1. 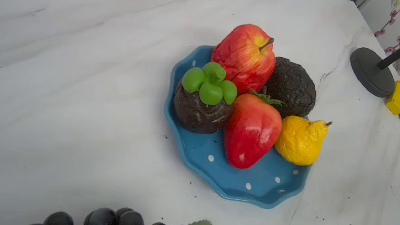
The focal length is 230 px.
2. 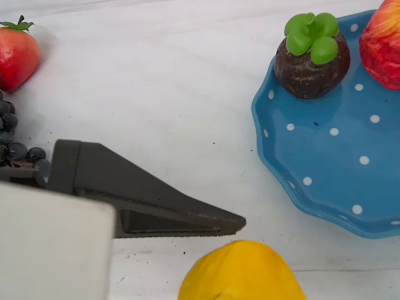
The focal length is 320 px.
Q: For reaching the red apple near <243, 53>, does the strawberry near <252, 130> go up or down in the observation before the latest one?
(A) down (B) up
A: B
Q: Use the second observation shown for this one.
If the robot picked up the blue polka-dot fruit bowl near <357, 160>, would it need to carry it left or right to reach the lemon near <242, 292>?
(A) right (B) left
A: B
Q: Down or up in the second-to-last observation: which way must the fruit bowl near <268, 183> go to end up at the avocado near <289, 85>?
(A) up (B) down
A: A
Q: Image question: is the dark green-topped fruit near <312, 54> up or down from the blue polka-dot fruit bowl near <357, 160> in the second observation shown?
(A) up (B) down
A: A
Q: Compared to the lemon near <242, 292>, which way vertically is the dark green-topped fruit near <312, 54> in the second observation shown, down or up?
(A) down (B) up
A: B
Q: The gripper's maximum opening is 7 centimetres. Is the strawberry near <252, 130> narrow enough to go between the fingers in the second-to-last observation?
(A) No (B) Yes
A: B
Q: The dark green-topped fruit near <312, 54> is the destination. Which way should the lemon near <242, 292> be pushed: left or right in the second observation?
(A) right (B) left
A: A
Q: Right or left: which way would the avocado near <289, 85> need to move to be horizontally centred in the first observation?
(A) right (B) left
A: B
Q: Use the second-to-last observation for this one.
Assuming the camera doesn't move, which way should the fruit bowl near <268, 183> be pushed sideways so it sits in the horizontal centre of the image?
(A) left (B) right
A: A
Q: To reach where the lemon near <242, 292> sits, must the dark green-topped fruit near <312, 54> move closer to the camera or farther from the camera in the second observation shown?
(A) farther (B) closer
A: B
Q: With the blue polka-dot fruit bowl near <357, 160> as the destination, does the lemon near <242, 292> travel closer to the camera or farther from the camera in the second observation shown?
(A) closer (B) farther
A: B
